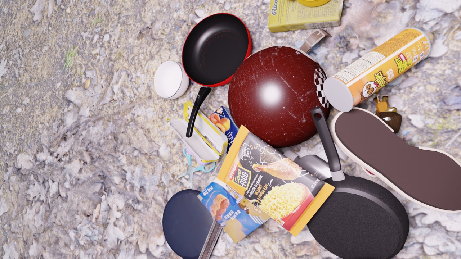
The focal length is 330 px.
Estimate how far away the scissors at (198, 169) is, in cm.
96.1
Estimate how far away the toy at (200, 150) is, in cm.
92.8
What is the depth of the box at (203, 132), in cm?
90.1
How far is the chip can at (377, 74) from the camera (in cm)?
65.8
